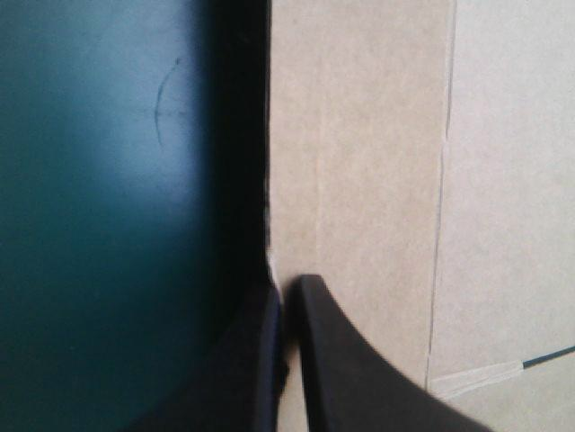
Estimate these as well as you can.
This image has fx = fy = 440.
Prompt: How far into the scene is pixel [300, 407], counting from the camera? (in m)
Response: 0.125 metres or so.

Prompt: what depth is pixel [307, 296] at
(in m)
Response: I'd say 0.102 metres.

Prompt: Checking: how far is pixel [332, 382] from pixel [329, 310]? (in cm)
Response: Roughly 2.6 centimetres.

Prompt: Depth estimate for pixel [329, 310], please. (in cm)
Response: I'd estimate 9.6 centimetres.

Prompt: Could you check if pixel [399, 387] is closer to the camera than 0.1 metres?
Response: Yes

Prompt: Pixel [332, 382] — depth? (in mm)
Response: It's about 70 millimetres away.

